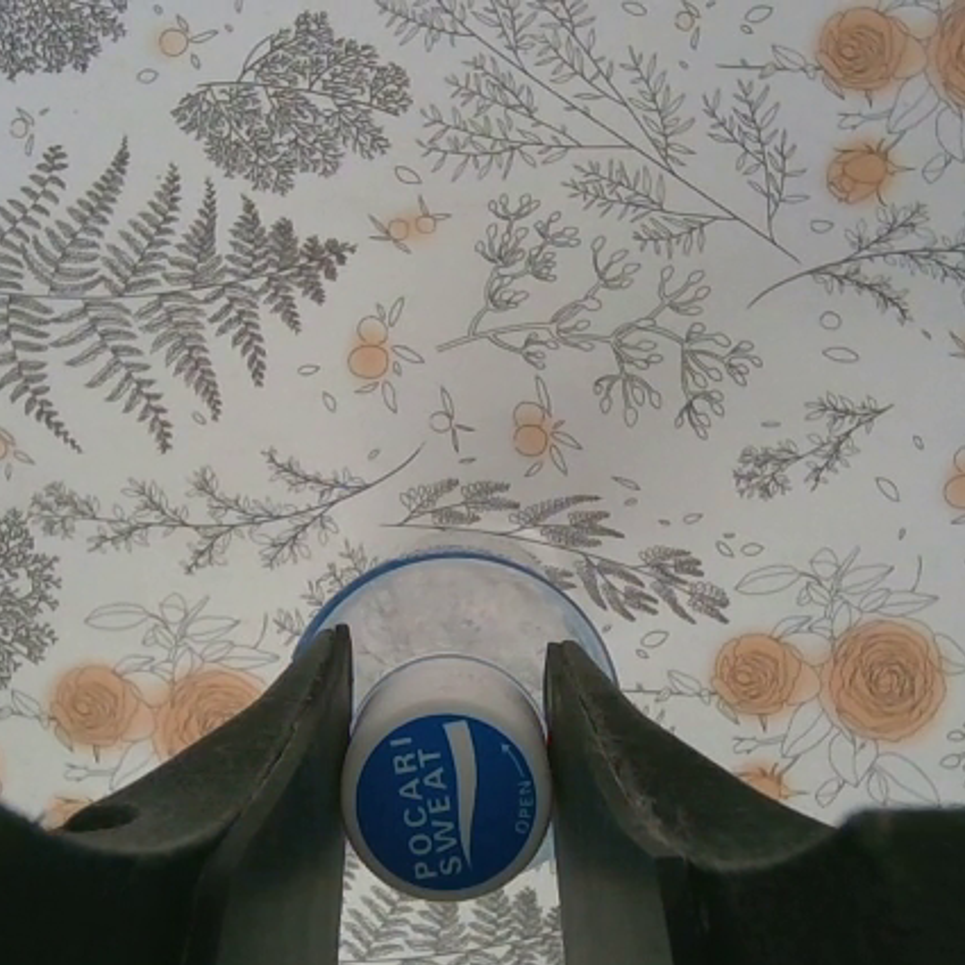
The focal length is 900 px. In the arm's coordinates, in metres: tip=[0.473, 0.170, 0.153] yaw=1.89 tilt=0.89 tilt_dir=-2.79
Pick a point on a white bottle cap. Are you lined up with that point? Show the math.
White bottle cap: pixel (448, 782)
Going straight down, the gripper lands at: (454, 656)
Gap right in the image ≈ 0.001 m
Gap up in the image ≈ -0.014 m
Image right, in the arm's axes = (cos(yaw), sin(yaw)) = (cos(1.89), sin(1.89)) = (-0.314, 0.949)
Image up, in the arm's axes = (-sin(yaw), cos(yaw)) = (-0.949, -0.314)
Move = gap right · image right + gap up · image up = 0.001 · (-0.314, 0.949) + (-0.014) · (-0.949, -0.314) = (0.013, 0.005) m
Goal = tip + move = (0.473, 0.170) + (0.013, 0.005) = (0.486, 0.175) m
Distance to move = √(0.013² + 0.005²) = 0.014 m
Lined up (within 0.02 m)? 0.014 < 0.02, so yes
